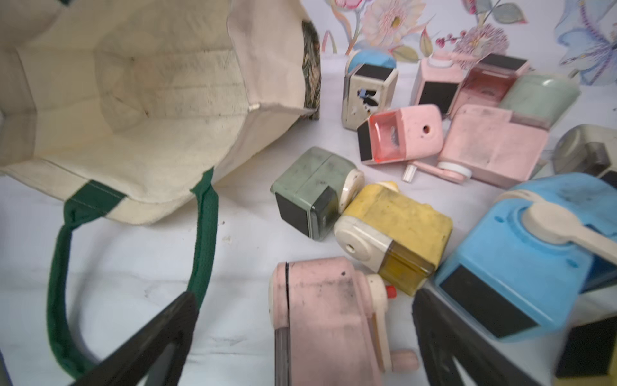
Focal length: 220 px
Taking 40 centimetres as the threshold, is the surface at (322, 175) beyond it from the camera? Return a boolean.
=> false
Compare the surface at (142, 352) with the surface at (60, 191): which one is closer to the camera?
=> the surface at (142, 352)
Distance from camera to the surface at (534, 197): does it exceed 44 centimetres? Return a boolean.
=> false
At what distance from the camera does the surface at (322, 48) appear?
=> about 62.0 centimetres
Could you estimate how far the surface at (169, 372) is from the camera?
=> about 7.8 centimetres
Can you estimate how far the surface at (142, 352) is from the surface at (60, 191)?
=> about 26.6 centimetres
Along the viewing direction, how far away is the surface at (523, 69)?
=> about 27.3 centimetres
